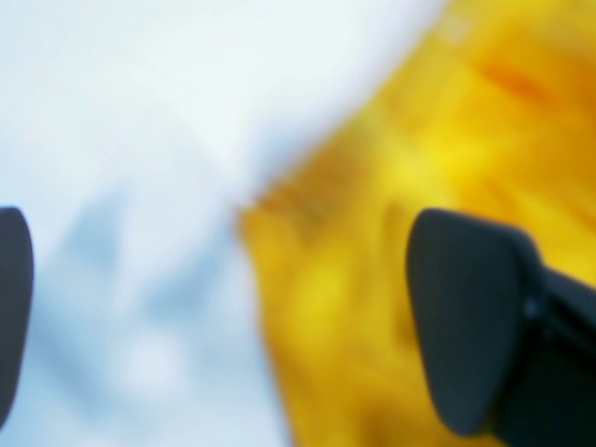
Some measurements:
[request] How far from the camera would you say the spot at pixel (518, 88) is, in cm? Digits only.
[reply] 27.2
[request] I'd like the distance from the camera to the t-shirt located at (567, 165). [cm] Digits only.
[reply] 26.6
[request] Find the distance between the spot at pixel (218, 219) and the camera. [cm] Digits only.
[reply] 21.3
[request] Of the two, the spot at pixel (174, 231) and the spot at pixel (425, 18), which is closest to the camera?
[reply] spot at pixel (174, 231)
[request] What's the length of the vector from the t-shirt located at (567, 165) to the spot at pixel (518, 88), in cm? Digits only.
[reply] 4.1
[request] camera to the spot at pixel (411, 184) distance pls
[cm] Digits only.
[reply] 23.3
